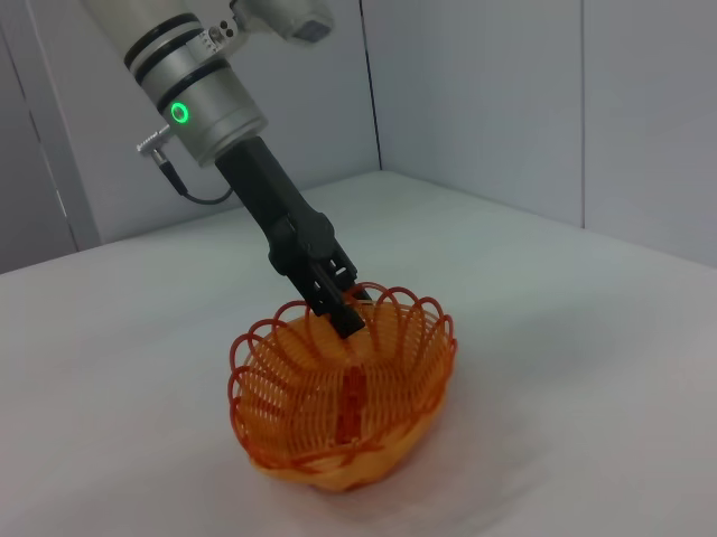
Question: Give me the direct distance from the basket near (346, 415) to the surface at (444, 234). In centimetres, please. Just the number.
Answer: 33.2

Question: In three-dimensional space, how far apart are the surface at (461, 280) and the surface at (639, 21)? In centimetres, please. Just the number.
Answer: 24.6

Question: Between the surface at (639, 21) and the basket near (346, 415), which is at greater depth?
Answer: surface at (639, 21)

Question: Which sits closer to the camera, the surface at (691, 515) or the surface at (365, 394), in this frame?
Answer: surface at (691, 515)

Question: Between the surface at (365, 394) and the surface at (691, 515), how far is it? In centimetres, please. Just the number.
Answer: 18.4

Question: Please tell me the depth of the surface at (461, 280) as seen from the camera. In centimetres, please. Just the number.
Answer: 58.5

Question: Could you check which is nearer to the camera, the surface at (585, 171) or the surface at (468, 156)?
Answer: surface at (585, 171)

